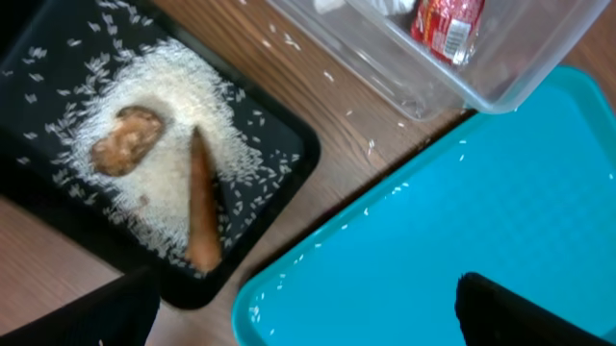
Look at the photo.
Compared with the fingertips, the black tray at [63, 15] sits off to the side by 20.3 cm left.
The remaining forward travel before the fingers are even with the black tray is 21.5 cm.
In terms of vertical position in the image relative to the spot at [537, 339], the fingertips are further up.
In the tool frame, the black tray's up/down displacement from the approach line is 7.7 cm up.
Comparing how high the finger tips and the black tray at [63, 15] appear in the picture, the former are lower.
